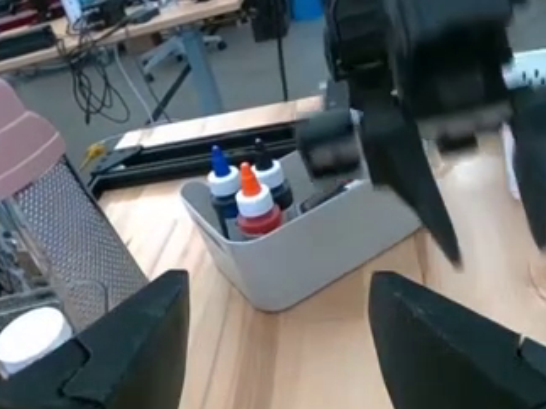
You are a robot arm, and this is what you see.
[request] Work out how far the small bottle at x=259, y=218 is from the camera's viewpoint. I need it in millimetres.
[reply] 423 mm
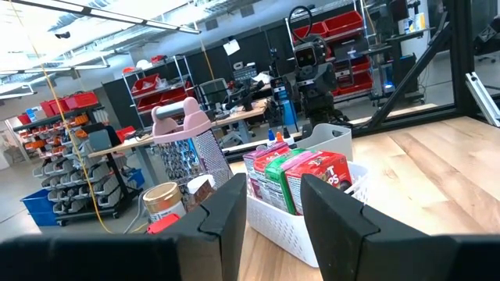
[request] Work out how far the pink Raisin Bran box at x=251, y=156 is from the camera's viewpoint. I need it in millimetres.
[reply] 422 mm
